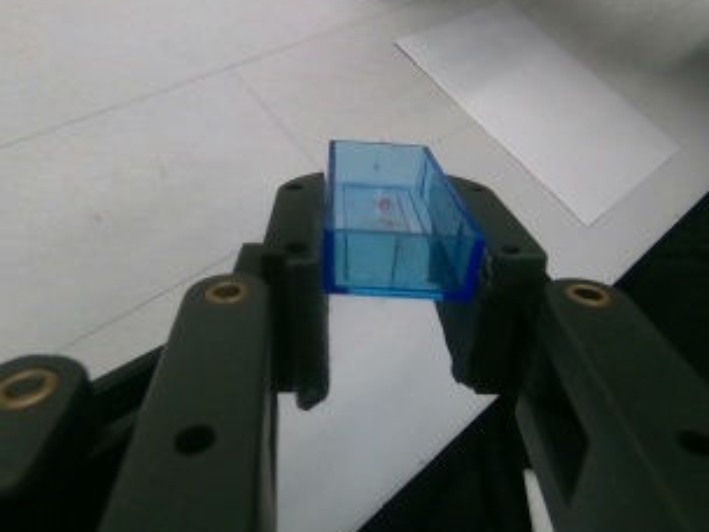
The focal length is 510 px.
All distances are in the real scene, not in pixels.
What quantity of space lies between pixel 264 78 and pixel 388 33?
87mm

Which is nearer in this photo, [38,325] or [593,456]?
[593,456]

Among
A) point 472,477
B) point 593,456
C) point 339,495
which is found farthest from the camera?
point 472,477

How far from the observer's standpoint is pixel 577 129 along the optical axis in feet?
0.959

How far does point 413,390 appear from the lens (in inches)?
7.61

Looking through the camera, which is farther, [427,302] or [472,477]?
[427,302]

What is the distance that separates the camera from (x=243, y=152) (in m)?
0.230

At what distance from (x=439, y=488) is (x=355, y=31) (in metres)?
0.242

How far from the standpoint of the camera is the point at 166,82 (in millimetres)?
239

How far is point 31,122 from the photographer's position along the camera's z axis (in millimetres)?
212

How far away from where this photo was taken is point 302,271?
0.272 feet

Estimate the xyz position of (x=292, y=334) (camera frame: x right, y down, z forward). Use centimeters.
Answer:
(-1.1, 1.2, 8.7)

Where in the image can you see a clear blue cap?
[395,222]

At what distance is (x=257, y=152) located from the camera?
0.761 ft

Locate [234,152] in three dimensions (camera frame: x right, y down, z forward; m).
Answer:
(-0.055, -0.051, 0.229)

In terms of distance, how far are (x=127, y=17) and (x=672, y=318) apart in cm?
31.0

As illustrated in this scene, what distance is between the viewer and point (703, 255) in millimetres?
273

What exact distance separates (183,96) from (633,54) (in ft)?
0.977
